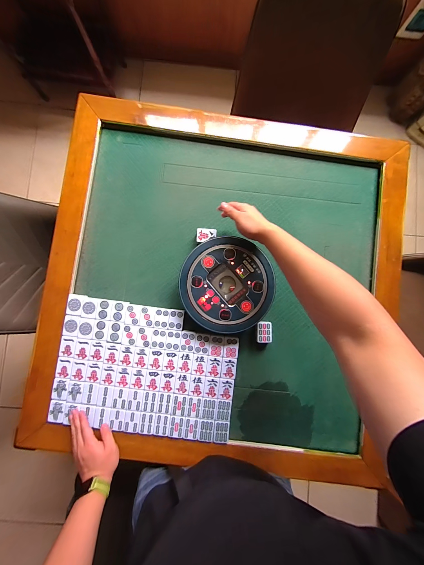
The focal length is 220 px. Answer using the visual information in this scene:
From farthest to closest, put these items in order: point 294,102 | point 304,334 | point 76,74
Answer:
point 76,74, point 294,102, point 304,334

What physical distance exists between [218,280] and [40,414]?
0.566 metres

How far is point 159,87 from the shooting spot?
4.569 feet

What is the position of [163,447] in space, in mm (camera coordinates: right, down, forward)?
(-120, 406, 552)

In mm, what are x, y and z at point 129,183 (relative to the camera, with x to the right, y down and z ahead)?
(-224, -268, 610)

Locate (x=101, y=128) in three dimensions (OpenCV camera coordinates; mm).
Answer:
(-297, -416, 605)

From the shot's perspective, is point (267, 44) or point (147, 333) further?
point (267, 44)

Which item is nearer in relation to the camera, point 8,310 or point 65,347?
point 65,347

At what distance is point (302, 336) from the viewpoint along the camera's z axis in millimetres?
602

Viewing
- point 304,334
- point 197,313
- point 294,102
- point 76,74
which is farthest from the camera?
point 76,74

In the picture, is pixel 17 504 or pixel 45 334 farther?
pixel 17 504

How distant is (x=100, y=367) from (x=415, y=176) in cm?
189.8

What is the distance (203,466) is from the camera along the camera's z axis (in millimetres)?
501

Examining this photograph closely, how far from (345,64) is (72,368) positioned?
113.0 centimetres

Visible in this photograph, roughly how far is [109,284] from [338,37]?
91.9cm

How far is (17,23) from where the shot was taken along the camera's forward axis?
993 millimetres

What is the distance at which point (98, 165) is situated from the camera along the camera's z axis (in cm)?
60.5

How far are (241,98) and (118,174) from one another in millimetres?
488

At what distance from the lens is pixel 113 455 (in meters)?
0.494

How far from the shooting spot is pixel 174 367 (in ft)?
1.842

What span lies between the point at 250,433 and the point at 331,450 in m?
0.203

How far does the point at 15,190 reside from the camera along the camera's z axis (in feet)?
4.088

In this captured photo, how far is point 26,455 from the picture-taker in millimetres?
1248
